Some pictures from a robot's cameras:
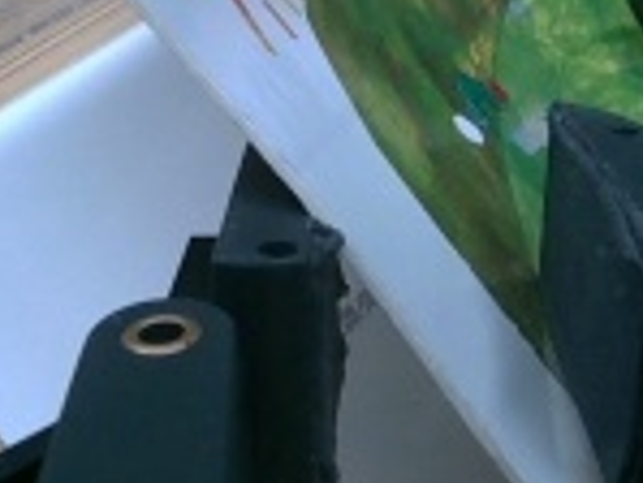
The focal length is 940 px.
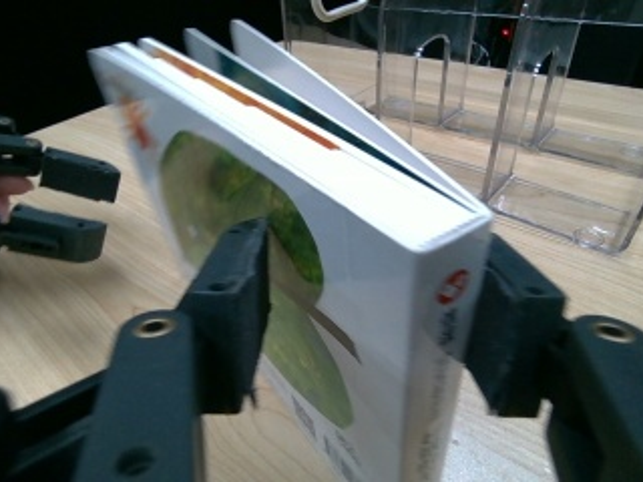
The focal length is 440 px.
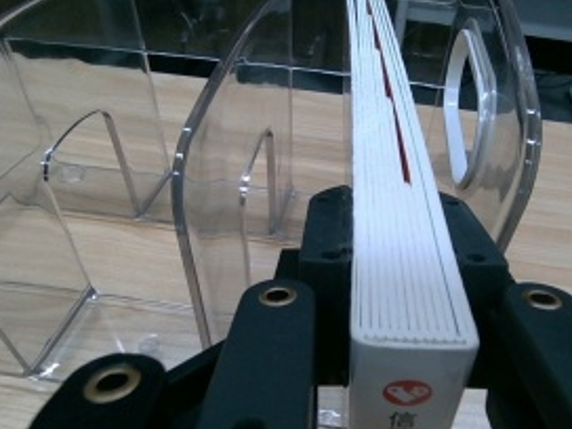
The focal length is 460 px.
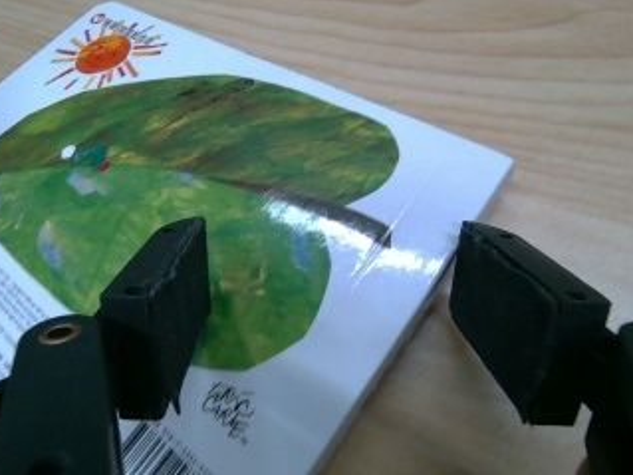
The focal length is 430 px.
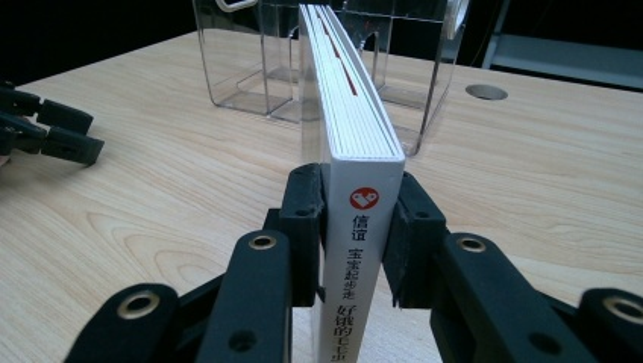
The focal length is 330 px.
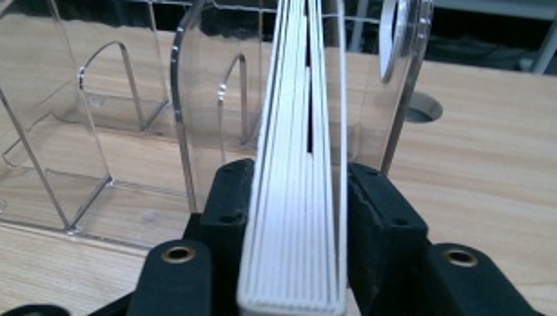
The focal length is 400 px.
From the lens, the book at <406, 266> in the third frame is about 7 cm away.
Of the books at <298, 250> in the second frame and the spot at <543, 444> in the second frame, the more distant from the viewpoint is the spot at <543, 444> in the second frame.
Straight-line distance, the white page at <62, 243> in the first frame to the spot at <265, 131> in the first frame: 7 cm.
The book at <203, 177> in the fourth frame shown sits 12 cm from the camera.
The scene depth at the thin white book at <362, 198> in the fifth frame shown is 8 cm.
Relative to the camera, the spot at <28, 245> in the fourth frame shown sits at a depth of 11 cm.
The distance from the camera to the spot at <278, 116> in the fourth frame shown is 12 cm.
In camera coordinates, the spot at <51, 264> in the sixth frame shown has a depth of 21 cm.
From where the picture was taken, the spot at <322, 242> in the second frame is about 8 cm away.
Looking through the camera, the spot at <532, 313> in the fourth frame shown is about 7 cm away.
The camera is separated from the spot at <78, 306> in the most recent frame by 19 cm.
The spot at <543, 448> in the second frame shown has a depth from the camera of 16 cm.
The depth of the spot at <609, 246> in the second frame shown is 24 cm.
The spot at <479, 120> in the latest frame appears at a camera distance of 33 cm.
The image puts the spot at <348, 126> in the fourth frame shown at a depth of 11 cm.
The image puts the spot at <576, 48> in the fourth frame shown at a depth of 15 cm.
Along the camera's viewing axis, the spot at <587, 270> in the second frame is 23 cm out.
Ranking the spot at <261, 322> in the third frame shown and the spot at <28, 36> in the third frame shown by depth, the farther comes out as the spot at <28, 36> in the third frame shown.
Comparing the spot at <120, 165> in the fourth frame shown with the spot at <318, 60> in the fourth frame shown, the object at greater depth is the spot at <318, 60> in the fourth frame shown.
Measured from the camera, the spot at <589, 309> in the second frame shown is 21 cm away.
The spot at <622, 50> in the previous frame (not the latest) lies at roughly 139 cm from the camera.
